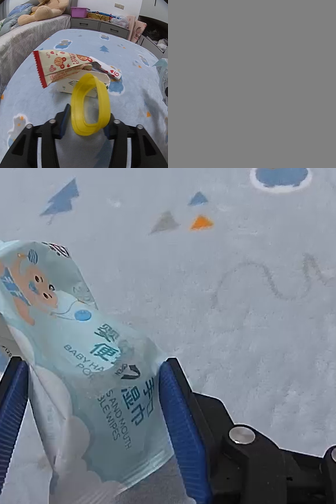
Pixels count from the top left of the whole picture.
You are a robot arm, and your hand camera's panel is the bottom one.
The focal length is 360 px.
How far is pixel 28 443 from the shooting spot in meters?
0.18

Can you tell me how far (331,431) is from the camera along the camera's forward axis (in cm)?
15.3

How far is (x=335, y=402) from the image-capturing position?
160 millimetres

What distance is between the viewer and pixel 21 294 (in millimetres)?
111

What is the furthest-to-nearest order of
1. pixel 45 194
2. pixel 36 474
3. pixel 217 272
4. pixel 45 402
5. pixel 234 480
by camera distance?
pixel 45 194 > pixel 217 272 > pixel 36 474 > pixel 45 402 > pixel 234 480

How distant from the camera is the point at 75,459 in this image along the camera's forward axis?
0.357 ft

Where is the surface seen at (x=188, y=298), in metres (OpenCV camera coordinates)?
(0.012, -0.022, 0.213)

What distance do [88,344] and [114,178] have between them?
240 millimetres

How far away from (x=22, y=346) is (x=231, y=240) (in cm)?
16.8

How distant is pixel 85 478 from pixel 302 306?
5.65 inches

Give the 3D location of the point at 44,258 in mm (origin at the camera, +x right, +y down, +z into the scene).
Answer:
(-45, -28, 122)

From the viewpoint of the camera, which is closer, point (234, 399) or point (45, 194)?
point (234, 399)

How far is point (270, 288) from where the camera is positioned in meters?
0.20

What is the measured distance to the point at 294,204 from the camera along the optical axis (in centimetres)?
23.5

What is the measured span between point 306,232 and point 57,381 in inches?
7.49

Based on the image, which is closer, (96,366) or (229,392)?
(96,366)

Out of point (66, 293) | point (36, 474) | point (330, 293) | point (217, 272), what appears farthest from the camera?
point (217, 272)

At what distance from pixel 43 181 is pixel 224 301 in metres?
0.25

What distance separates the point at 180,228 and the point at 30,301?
16.0 cm

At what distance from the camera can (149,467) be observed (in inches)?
5.28

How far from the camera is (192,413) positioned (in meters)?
0.09

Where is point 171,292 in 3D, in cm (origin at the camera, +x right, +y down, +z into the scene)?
(0.2, -2.6, 21.8)

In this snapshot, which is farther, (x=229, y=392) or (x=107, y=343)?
(x=229, y=392)
